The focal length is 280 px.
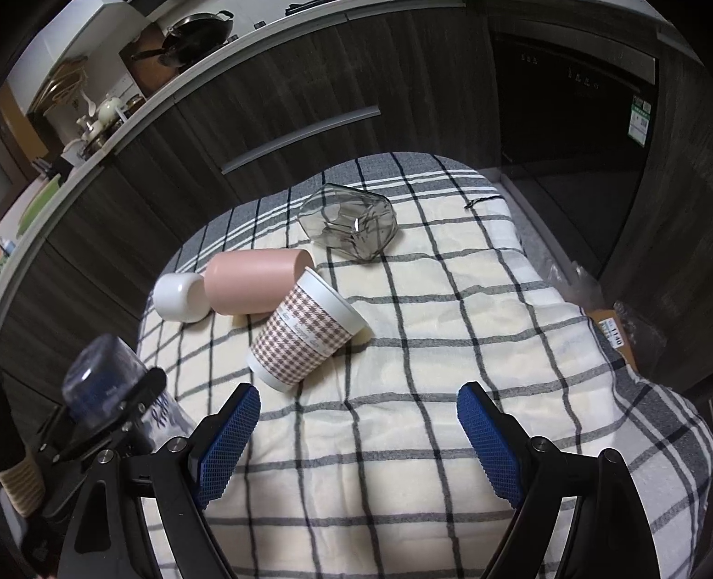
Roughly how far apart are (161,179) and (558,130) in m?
1.287

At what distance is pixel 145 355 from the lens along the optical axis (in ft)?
1.117

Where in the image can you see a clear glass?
(350, 222)

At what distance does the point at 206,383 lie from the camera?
0.902ft

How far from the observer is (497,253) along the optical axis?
25.8 cm

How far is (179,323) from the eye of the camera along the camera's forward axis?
352mm

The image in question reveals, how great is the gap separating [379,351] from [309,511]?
0.150 meters

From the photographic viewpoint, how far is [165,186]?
874 mm

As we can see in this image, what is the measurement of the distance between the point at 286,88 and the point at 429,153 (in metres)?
0.537

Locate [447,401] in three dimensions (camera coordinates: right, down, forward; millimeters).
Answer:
(69, 84, 195)

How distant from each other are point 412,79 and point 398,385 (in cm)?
88.7

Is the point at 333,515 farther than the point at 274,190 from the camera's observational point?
No

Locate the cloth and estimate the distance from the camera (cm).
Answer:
(446,362), 21.4 cm

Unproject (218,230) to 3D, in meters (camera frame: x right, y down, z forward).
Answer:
(-0.250, -0.111, 0.466)

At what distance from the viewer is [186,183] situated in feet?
2.914

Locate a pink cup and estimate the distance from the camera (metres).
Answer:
(258,279), 0.259 metres

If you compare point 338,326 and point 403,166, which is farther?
point 403,166

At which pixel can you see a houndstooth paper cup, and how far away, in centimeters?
(308, 334), 21.0 centimeters

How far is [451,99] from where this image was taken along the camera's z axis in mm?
739

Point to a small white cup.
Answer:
(180, 297)

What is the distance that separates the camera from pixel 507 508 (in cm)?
13.2
